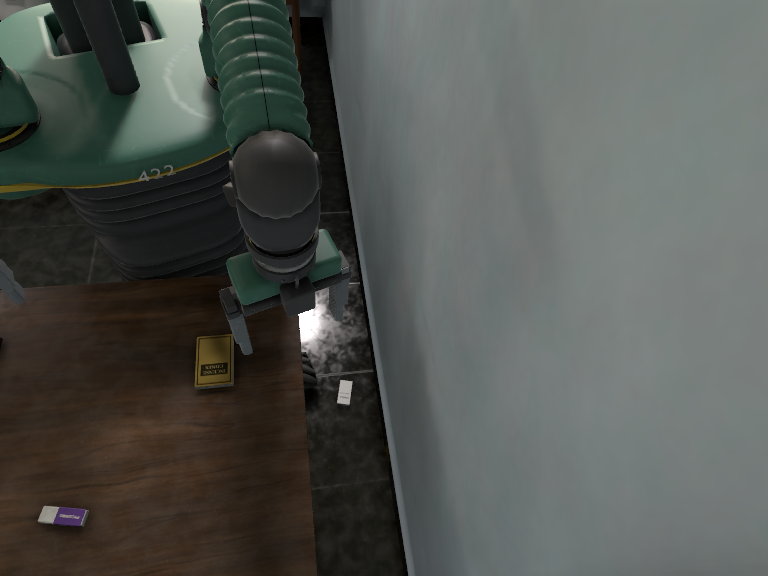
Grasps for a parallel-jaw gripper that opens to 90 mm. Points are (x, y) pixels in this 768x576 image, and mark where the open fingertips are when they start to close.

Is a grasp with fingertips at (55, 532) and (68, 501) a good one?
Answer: Yes

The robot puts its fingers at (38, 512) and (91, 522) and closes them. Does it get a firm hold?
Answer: Yes

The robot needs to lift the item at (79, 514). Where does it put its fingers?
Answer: [[58, 534], [71, 500]]

